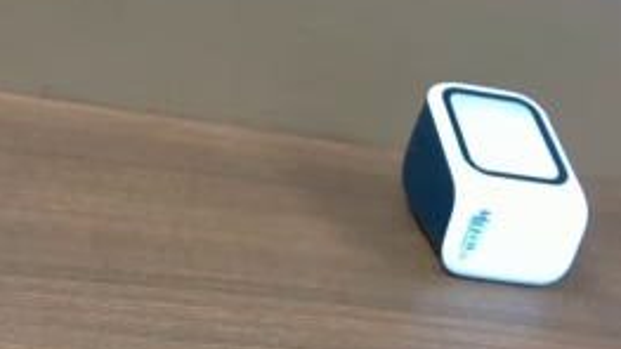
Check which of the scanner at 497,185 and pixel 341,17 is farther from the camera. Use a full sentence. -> Of the scanner at 497,185 and pixel 341,17, the one sitting further away is pixel 341,17.
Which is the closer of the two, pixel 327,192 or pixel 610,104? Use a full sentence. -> Checking pixel 327,192 against pixel 610,104, the one with less depth is pixel 327,192.
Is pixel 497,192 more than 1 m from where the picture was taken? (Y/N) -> N
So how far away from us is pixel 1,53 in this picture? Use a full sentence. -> Pixel 1,53 lies at roughly 0.566 m from the camera.
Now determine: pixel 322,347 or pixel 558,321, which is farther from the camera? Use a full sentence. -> Comparing pixel 558,321 and pixel 322,347, the more distant object is pixel 558,321.
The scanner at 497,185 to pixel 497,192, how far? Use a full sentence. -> The 3D distance between the scanner at 497,185 and pixel 497,192 comes to 0.005 m.
